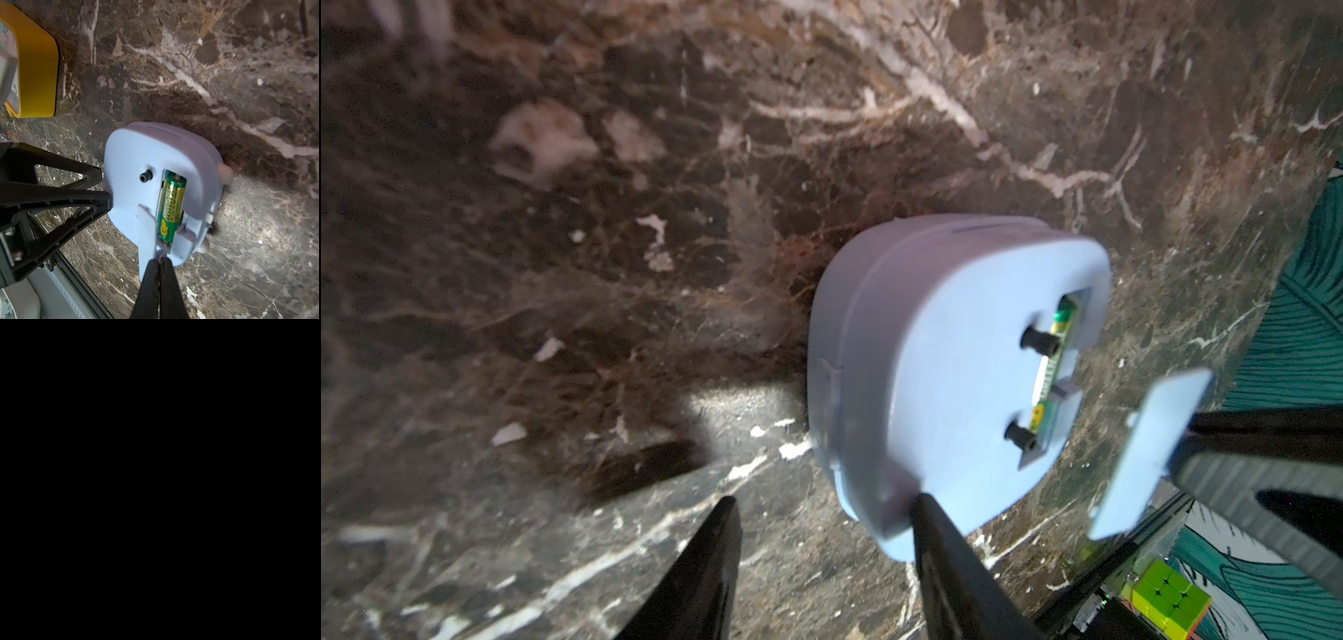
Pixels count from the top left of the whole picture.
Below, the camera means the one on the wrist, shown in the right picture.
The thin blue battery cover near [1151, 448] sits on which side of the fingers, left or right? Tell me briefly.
I'd say right.

